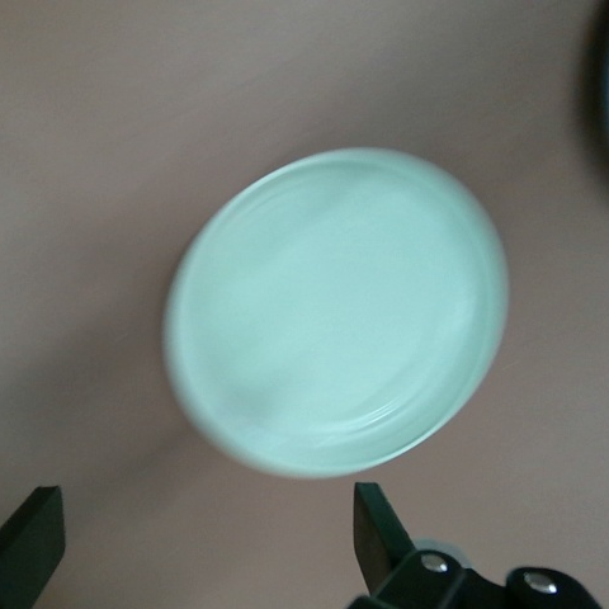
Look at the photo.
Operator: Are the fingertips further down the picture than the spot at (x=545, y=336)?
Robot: Yes.
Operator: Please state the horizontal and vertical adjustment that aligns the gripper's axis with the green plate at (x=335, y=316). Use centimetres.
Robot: Right by 6.8 centimetres, up by 4.5 centimetres.
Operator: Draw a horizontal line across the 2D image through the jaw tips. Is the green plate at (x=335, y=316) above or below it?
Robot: Above.
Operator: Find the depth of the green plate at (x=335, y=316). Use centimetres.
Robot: 30.8 centimetres.
